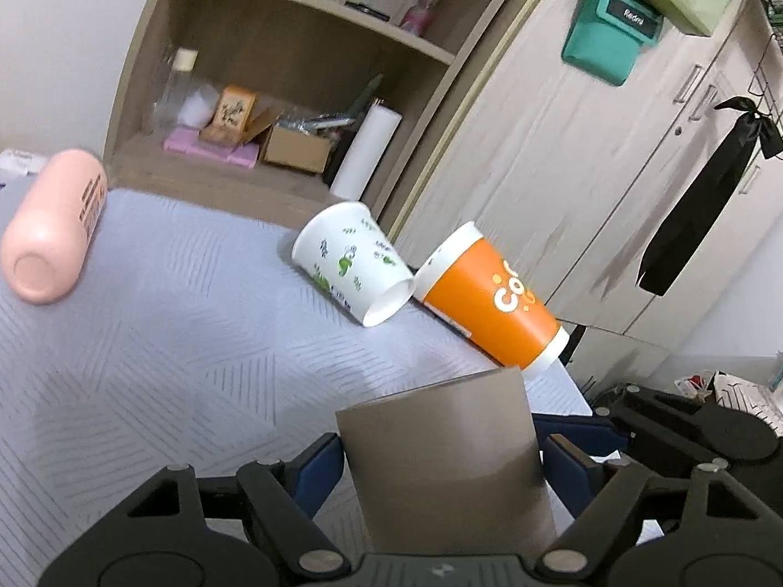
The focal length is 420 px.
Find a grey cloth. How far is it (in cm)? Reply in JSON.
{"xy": [191, 348], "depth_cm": 20.9}
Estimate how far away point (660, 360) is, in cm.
132.4
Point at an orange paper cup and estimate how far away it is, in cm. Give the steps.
Location: (464, 282)
Edges: (436, 249), (541, 372)
Size in the image = √((541 − 436)² + (372 − 249)²) = 162 px
Physical size ≈ 13.7 cm
Distance = focal length × physical size ÷ size in the image = 420 × 13.7 ÷ 162 = 35.5 cm
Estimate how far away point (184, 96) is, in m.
0.551
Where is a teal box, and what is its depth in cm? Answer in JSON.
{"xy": [609, 31], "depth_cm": 45.4}
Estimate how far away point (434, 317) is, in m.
0.374
